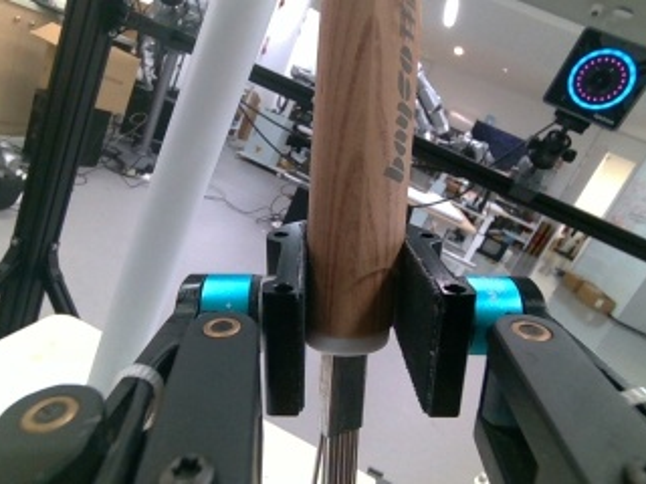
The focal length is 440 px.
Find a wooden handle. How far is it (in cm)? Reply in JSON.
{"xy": [370, 27], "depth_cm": 8.5}
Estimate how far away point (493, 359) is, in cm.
7.0
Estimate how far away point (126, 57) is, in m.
2.708
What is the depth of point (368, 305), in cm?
9.3
